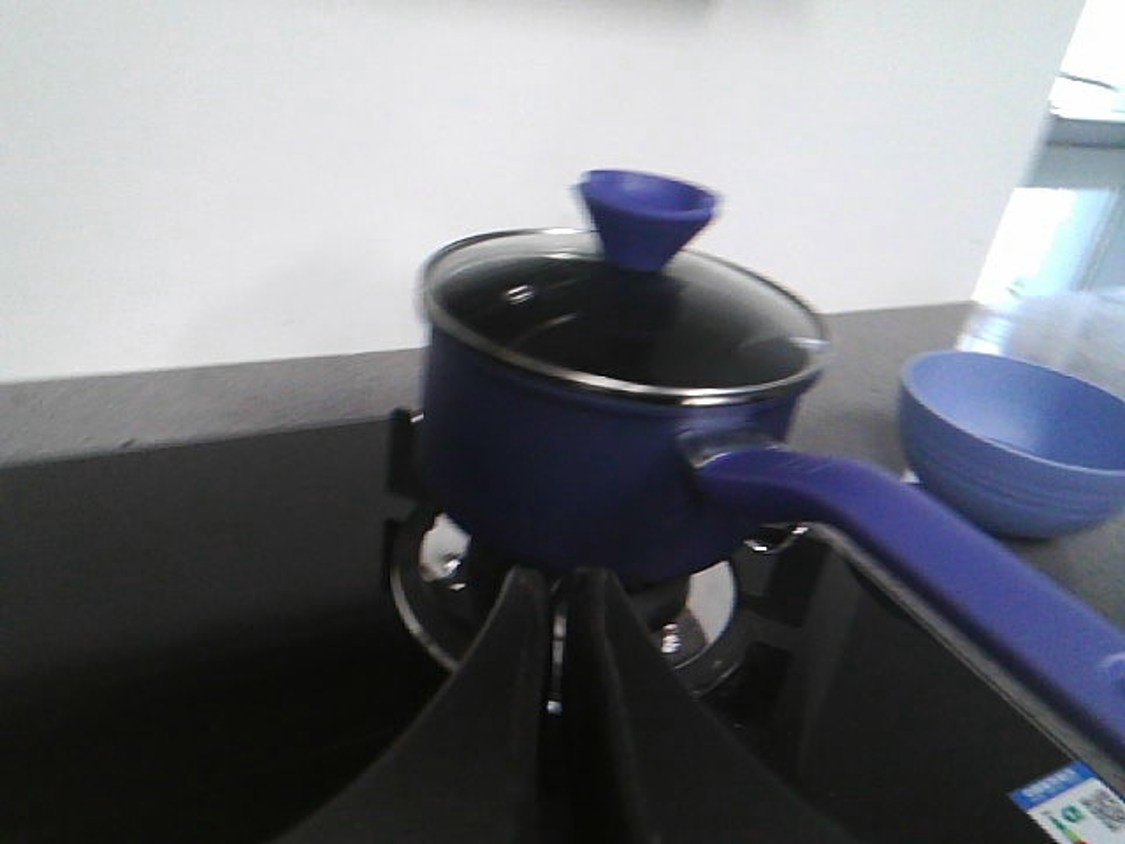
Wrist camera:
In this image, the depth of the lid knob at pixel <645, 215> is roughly 0.310m.
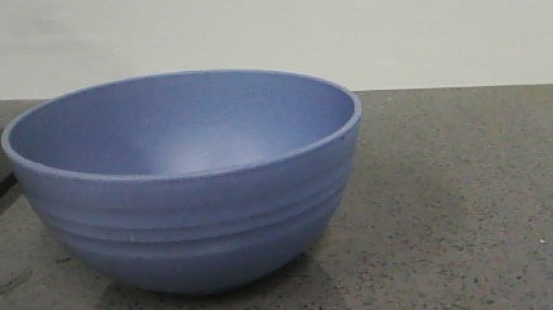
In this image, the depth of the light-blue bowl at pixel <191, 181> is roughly 0.205m.
